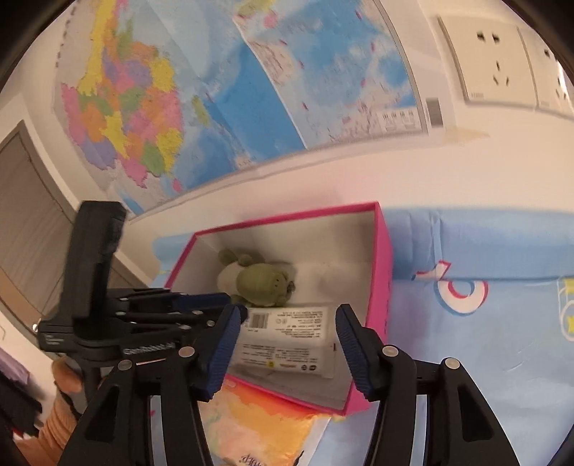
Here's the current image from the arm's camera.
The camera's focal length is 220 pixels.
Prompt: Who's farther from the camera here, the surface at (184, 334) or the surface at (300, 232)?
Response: The surface at (300, 232).

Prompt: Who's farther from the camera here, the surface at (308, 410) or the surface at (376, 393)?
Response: The surface at (308, 410).

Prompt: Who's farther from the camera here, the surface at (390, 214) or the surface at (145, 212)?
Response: The surface at (145, 212).

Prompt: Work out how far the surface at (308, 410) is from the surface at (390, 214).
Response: 21.6 cm.

